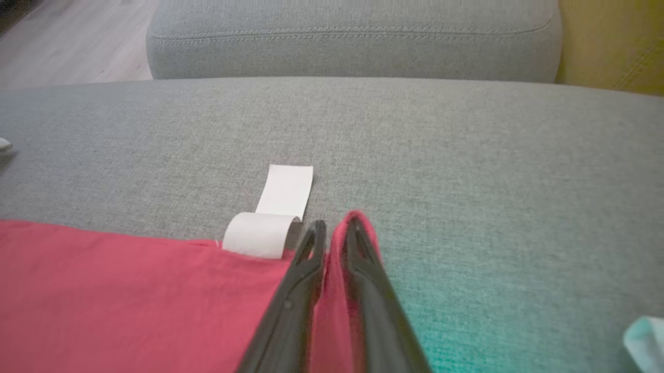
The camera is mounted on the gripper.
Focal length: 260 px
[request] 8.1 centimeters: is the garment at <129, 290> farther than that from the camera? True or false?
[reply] true
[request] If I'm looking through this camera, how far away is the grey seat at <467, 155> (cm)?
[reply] 13.6 centimeters
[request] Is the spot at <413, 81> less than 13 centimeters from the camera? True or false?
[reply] false
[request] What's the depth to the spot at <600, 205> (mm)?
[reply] 115 millimeters
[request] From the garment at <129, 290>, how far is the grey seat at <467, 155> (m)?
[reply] 0.173 meters
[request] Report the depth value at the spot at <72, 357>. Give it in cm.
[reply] 9.3 centimeters
